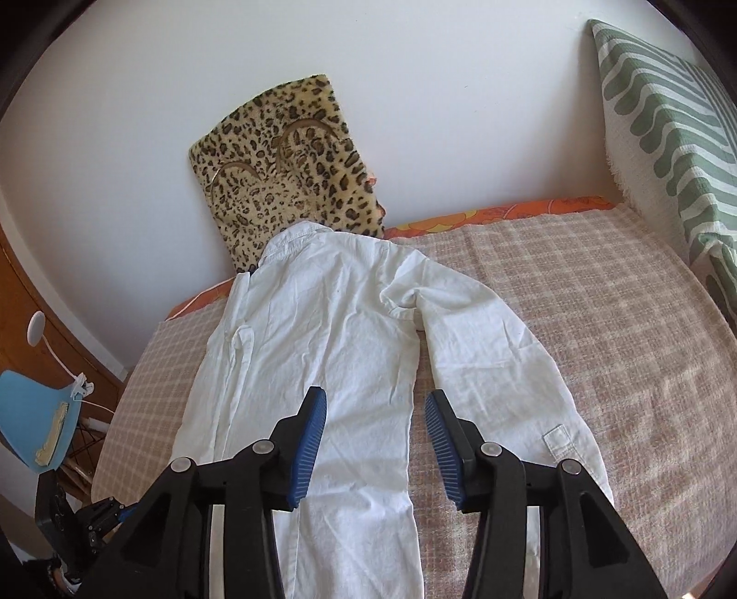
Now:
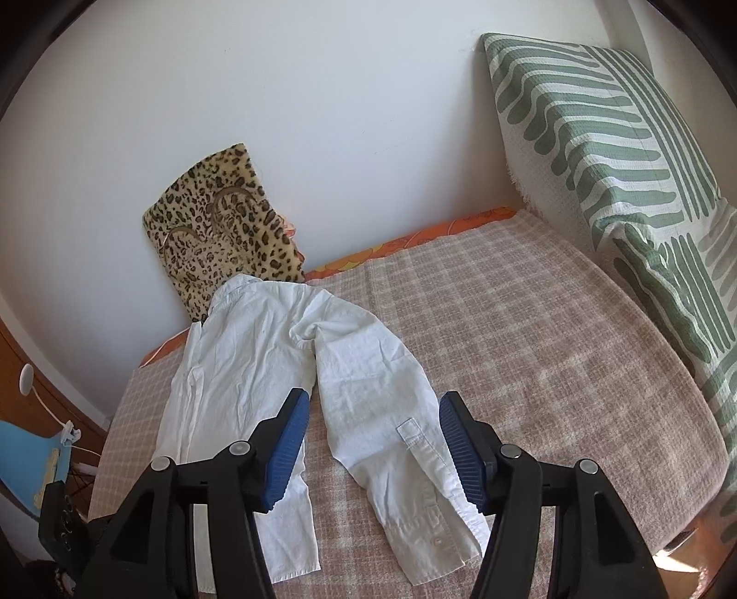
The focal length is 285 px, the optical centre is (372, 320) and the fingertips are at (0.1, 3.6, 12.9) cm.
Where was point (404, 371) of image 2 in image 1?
[536, 363]
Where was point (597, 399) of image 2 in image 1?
[704, 417]
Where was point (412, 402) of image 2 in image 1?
[558, 404]
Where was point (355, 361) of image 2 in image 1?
[477, 344]
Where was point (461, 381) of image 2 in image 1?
[596, 382]
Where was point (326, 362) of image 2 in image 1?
[442, 341]
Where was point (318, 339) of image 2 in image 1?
[427, 309]
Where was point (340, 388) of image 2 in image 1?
[463, 377]
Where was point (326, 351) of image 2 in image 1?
[441, 326]
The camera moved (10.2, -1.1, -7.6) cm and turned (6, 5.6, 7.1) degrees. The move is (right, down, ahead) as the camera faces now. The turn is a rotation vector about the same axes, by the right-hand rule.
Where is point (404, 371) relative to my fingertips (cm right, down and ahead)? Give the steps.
In image 1: (536, 363)
Lens distortion: too large to triangulate
Depth by eye ~ 32.3 cm
Right of the camera = (x - centre x) * depth / focal length = (404 - 372) * 32.3 / 285 = 3.6 cm
Down from the camera = (y - centre y) * depth / focal length = (371 - 320) * 32.3 / 285 = 5.8 cm
From the fingertips = (right, down, depth) - fingertips = (3.6, 5.8, 32.3) - (0.1, 3.6, 12.9) = (3.5, 2.2, 19.4) cm
Between the fingers? no
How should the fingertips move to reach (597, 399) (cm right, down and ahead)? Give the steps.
In image 1: (704, 417)
Lens distortion: too large to triangulate
Depth by eye ~ 20.9 cm
Right of the camera ~ 22.4 cm
Down from the camera ~ 7.8 cm
From the fingertips = (right, down, depth) - fingertips = (22.4, 7.8, 20.9) - (0.1, 3.6, 12.9) = (22.3, 4.2, 8.0) cm
Between the fingers? no
